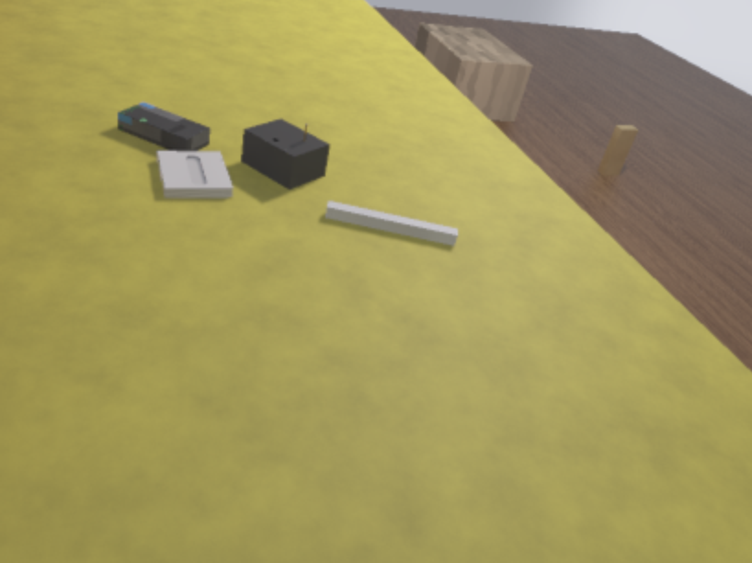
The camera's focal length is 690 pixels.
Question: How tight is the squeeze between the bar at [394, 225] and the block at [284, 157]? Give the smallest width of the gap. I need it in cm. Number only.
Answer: 7.4

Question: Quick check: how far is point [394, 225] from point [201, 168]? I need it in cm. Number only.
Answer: 29.4

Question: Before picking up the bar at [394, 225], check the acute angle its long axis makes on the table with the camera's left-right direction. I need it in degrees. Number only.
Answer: 6

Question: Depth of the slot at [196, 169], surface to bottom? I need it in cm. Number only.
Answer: 0.4

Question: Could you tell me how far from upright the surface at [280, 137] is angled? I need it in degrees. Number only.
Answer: 88

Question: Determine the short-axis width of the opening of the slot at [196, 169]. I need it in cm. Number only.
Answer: 2.2

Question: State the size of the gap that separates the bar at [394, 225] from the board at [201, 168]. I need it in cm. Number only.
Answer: 13.4

